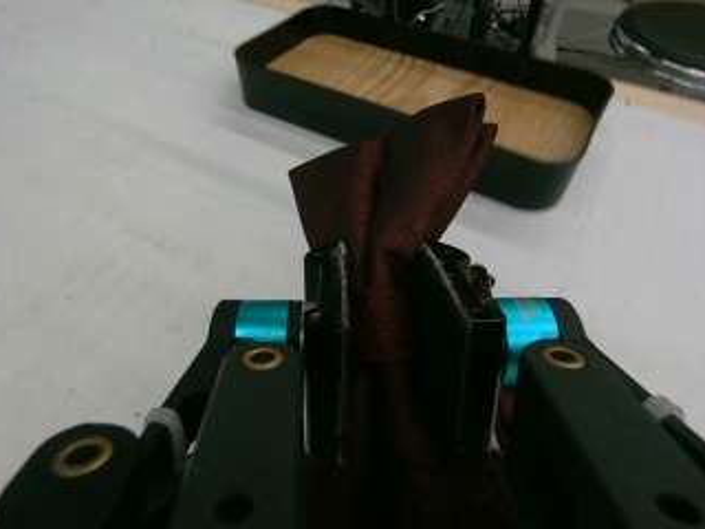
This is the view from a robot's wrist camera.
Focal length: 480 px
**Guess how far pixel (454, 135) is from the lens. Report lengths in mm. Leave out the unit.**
122

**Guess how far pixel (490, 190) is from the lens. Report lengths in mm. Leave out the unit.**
238

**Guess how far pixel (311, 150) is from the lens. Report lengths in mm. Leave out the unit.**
265

